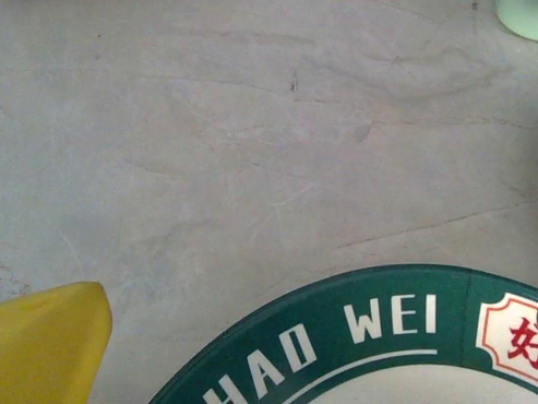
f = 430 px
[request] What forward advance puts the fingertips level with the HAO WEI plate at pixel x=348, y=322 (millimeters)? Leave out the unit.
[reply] 19
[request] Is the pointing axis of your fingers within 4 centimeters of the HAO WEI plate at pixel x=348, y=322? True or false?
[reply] True.
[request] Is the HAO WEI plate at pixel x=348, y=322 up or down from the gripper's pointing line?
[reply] down
